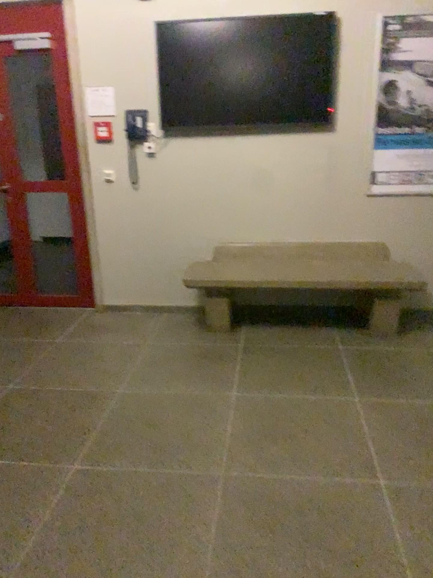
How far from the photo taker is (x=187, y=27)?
338cm

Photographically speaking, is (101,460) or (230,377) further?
(230,377)

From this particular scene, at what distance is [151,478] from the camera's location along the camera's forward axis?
2107 mm

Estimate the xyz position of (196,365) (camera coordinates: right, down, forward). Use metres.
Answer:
(-0.13, 0.54, 3.12)

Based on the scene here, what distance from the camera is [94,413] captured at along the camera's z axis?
2.62 m

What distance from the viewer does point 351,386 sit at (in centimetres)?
281

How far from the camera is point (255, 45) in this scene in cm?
336

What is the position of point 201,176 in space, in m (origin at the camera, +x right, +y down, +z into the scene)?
(-0.12, -0.83, 3.74)

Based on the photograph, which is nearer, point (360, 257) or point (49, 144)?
point (360, 257)

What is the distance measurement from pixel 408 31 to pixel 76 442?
335cm

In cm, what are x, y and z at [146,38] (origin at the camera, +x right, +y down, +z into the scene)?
(-50, -177, 347)

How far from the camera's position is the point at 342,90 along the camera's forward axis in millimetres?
3441

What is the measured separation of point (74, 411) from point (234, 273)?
148 cm

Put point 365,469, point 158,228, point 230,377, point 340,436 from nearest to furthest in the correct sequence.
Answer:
1. point 365,469
2. point 340,436
3. point 230,377
4. point 158,228

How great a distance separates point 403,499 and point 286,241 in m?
2.23

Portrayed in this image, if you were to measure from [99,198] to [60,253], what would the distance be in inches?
26.7

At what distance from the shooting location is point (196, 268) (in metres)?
3.67

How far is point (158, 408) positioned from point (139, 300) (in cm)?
161

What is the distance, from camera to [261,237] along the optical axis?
151 inches

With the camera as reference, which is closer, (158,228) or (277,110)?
(277,110)

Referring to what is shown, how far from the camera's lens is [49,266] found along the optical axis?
13.9 ft

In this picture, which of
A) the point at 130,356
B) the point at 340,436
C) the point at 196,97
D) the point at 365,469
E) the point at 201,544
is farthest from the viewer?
the point at 196,97

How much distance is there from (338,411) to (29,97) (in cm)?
327
